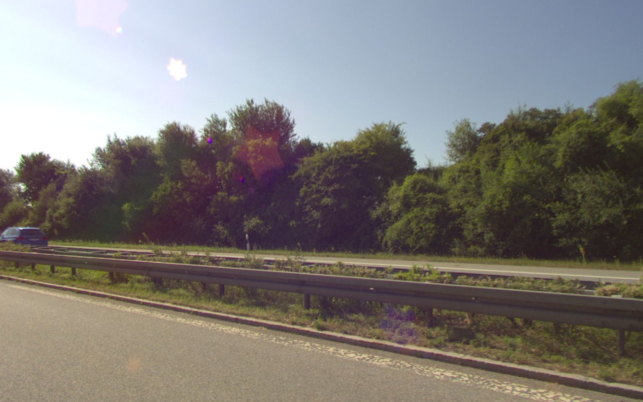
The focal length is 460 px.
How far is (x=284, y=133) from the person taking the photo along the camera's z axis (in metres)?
35.5

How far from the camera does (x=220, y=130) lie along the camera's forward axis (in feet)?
116

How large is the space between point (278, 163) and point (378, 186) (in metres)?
7.25

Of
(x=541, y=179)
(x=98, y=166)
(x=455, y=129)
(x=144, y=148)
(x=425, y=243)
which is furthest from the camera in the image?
(x=98, y=166)

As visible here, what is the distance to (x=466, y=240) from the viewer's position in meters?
21.2

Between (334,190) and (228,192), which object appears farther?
(228,192)

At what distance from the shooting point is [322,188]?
2733 cm

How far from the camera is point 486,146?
79.0 ft

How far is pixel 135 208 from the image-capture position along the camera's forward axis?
36.5 m

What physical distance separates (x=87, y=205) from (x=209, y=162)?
14.2 m

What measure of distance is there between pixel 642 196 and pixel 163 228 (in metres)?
31.6

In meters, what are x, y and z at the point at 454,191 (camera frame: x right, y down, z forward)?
(6.28, -0.45, 22.81)

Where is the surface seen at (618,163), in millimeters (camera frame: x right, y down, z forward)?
(11537, -1422, 19373)

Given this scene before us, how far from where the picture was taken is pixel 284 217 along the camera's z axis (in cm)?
2856

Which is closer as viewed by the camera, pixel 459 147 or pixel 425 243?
pixel 425 243

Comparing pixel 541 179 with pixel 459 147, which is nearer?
pixel 541 179

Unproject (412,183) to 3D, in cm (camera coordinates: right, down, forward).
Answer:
(454, -85, 2389)

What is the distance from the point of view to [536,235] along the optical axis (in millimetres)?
20058

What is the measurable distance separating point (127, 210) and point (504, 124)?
92.4ft

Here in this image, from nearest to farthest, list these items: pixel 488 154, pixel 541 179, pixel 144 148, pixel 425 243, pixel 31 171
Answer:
pixel 541 179 → pixel 425 243 → pixel 488 154 → pixel 144 148 → pixel 31 171

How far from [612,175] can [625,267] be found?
4.59m

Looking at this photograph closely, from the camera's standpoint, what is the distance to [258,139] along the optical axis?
104ft

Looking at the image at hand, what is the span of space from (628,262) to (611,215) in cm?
227
